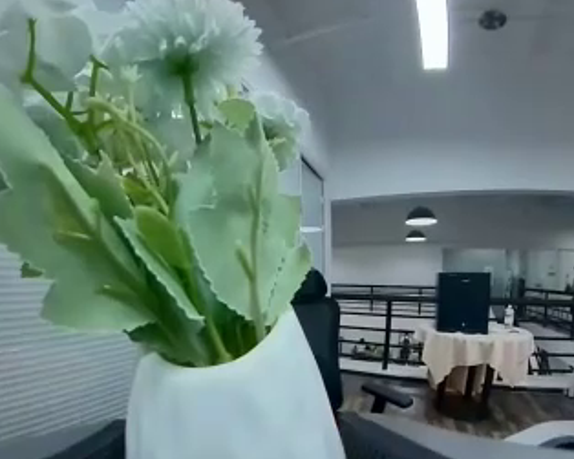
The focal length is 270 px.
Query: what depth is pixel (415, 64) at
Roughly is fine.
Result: That's 290 centimeters.
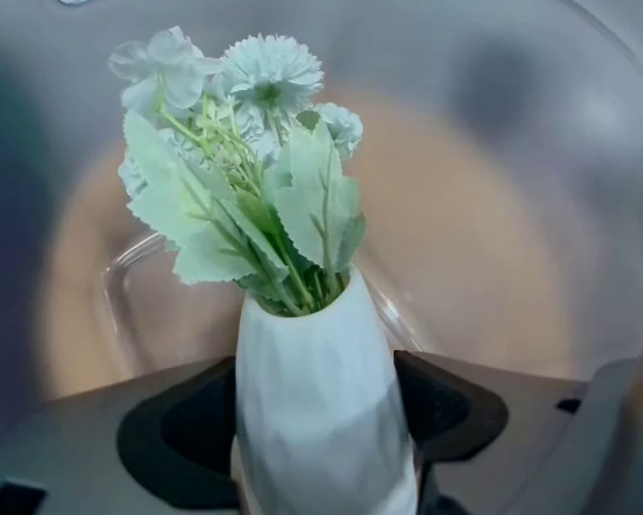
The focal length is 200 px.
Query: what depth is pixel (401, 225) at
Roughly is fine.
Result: That's 26 centimeters.
